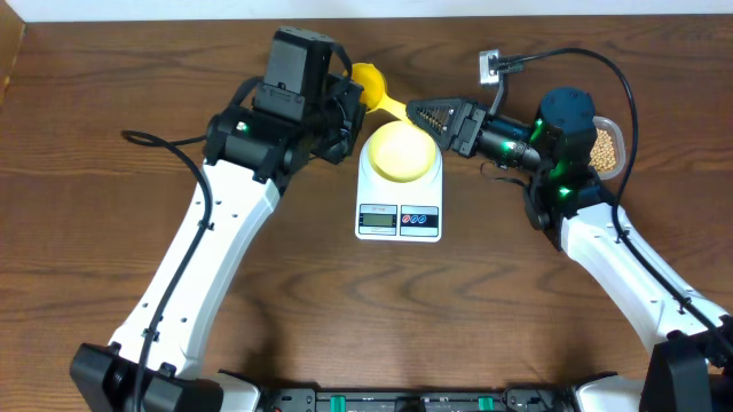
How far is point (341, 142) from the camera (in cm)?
62.9
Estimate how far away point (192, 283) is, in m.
0.419
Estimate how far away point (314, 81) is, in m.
0.517
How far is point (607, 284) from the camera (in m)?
0.527
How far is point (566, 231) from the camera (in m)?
0.571
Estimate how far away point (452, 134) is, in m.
0.637
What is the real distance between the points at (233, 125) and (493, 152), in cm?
32.8
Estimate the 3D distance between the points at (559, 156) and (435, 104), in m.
0.166
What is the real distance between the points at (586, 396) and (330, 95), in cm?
48.6
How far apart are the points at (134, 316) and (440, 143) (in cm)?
39.7
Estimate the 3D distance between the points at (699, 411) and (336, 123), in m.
0.433
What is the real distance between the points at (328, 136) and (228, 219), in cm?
18.8
